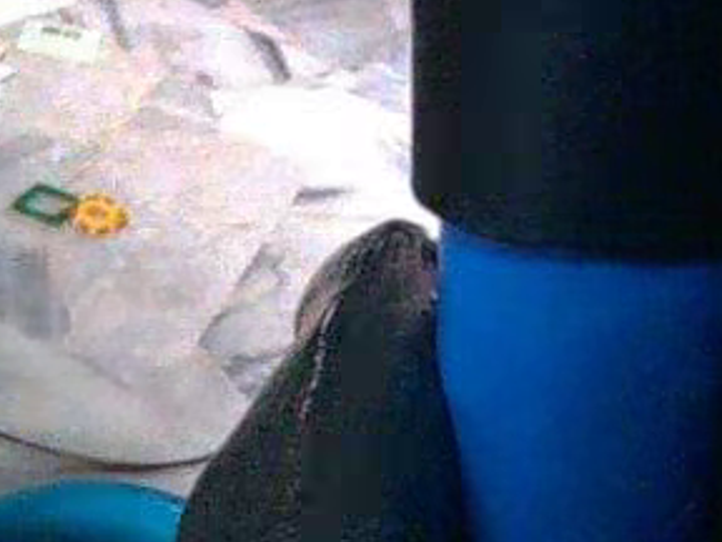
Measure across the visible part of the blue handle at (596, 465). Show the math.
Physical size ~ 1.7 cm
Opposite edges: (457, 448), (706, 479)
Size in the image = sqrt((706 - 457)**2 + (479 - 448)**2) = 251 px
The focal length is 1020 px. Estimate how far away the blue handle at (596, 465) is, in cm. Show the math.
Depth = focal length * physical size / size in the image = 1020 * 1.7 / 251 = 6.9 cm
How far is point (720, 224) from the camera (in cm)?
6.2
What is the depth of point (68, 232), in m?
1.356
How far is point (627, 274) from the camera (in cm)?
6.1
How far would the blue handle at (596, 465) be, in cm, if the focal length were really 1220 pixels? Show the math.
Depth = focal length * physical size / size in the image = 1220 * 1.7 / 251 = 8.3 cm
